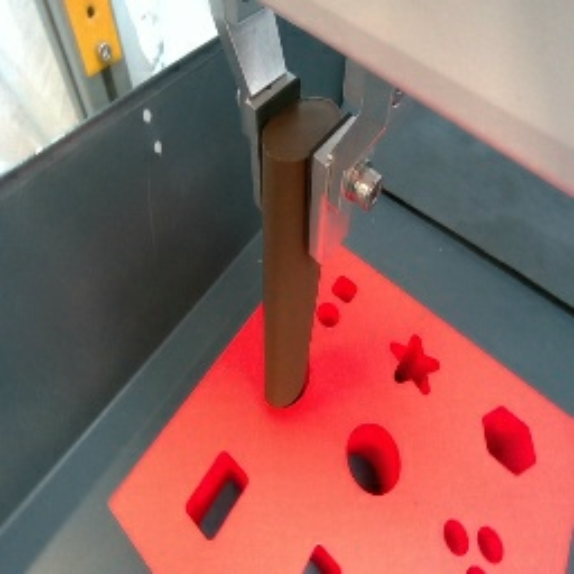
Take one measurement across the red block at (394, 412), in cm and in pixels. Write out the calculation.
Real span ≈ 26.9 cm
Opposite edges: (178, 412), (563, 412)
Span in the image = 563 - 178 = 385 px
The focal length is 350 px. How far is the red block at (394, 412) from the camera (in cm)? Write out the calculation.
Distance = focal length · real span / span in the image = 350 · 26.9 / 385 = 24.5 cm
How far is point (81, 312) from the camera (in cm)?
25.4
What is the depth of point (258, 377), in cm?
25.1
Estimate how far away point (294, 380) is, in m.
0.213
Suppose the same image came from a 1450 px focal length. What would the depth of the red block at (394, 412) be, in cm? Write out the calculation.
Distance = focal length · real span / span in the image = 1450 · 26.9 / 385 = 101.3 cm
